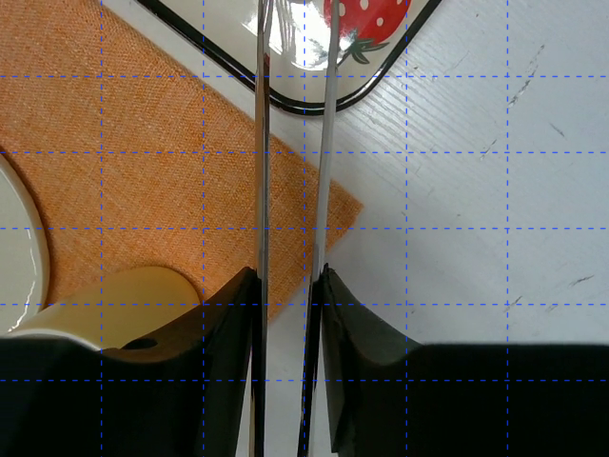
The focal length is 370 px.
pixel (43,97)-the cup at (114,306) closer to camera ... cup at (114,306)
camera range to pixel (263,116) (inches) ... 8.3
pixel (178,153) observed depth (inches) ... 8.7
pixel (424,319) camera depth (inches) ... 10.0
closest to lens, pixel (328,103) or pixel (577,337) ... pixel (328,103)
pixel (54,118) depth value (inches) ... 8.9
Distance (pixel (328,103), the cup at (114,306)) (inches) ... 6.0
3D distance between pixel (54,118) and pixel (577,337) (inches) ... 14.5
